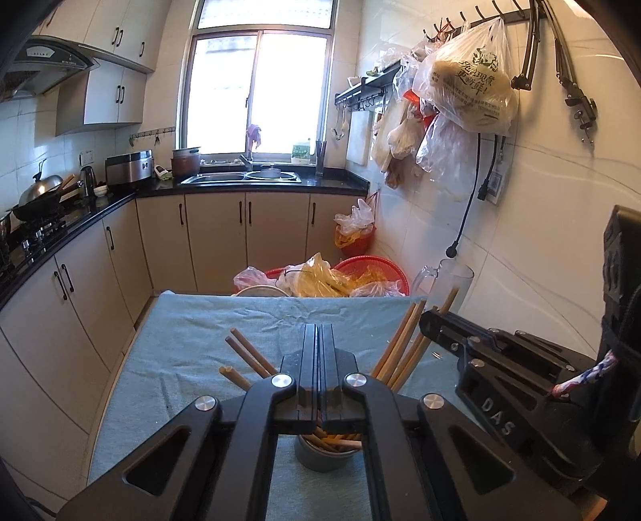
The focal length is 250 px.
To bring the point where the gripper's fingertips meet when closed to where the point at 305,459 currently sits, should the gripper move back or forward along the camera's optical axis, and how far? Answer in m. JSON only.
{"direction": "forward", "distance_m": 0.089}

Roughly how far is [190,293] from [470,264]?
5.378 ft

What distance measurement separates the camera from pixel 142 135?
1.371 meters

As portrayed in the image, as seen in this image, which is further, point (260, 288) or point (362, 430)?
point (260, 288)

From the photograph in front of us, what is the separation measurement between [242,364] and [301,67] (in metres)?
2.021

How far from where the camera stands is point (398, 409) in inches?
2.57

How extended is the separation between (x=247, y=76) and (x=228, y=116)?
1.214 feet

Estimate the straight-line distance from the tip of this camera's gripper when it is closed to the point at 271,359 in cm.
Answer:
29.9

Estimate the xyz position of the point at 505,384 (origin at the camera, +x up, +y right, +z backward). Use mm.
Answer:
(-48, 76, -70)

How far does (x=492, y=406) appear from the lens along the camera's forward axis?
0.061 meters

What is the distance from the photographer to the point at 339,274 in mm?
951

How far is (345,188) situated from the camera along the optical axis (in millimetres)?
1369

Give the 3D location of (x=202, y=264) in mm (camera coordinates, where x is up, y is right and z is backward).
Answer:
(14, -740, -1456)

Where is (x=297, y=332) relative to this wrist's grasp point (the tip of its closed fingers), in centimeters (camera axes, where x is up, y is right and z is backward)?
(-9.0, -3.9, -32.6)

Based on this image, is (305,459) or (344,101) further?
(344,101)

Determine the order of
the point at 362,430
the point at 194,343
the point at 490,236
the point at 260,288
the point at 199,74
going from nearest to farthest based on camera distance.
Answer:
the point at 362,430, the point at 194,343, the point at 490,236, the point at 260,288, the point at 199,74

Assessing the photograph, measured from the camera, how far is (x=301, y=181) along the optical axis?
1.443m

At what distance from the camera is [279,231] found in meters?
1.433

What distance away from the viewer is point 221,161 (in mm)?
1698

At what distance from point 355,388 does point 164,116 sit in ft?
6.981

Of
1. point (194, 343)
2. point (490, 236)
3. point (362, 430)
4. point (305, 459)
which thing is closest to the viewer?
point (362, 430)

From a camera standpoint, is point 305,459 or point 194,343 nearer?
point 305,459

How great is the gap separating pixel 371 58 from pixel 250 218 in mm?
1338

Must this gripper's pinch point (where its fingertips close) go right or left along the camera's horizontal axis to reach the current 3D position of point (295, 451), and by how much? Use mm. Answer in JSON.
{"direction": "left", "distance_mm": 30}

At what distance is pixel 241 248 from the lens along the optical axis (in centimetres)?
144.7

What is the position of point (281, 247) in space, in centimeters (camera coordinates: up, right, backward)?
(12.0, -22.8, -148.3)

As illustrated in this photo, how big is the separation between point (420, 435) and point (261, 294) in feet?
2.796
